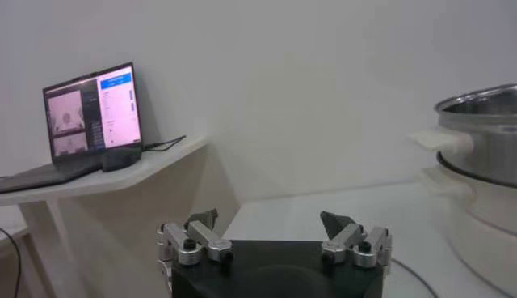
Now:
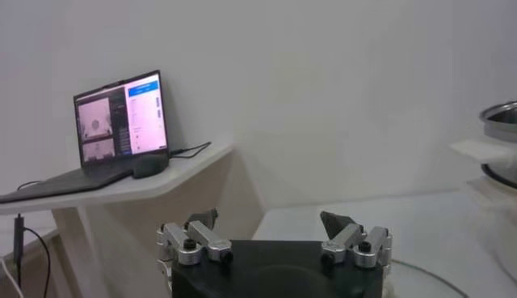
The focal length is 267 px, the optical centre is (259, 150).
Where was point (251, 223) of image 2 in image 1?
[227, 215]
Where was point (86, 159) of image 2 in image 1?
[57, 154]
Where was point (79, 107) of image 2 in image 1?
[49, 100]
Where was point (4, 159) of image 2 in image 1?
out of view
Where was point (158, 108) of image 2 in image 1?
[132, 101]
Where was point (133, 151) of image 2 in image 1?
[107, 145]
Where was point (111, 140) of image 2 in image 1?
[83, 134]
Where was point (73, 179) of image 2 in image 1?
[43, 173]
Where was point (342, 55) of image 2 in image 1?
[314, 49]
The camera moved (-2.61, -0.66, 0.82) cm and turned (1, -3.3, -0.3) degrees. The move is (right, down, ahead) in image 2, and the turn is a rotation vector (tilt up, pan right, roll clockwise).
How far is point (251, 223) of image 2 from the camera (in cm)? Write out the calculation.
Same point in image 1: (227, 215)
Lens distortion: small
With the camera's turn undone = (227, 215) rotated by (-1, 3.3, 0.3) degrees = (242, 219)
Disparity in x = 242 − 251 = -9 px, too small to triangulate
Estimated depth ≈ 81.9 cm
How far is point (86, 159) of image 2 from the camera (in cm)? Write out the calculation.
Same point in image 1: (57, 154)
Lens distortion: small
With the camera's turn undone = (57, 154) rotated by (-1, 3.3, 0.3) degrees = (80, 157)
Disparity in x = 80 − 86 = -6 px, too small to triangulate
Estimated depth ≈ 89.3 cm
